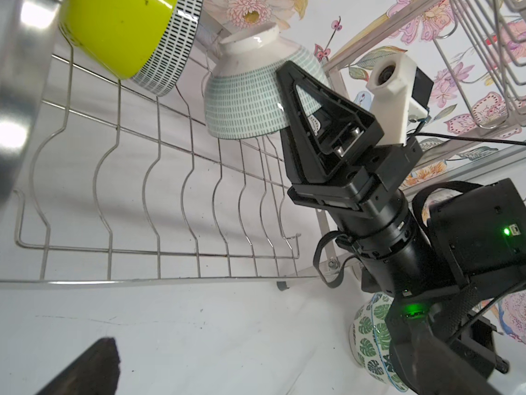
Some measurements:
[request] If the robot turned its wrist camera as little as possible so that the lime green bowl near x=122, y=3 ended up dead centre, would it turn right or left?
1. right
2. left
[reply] 2
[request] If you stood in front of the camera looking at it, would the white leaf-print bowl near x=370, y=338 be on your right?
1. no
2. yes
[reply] 1
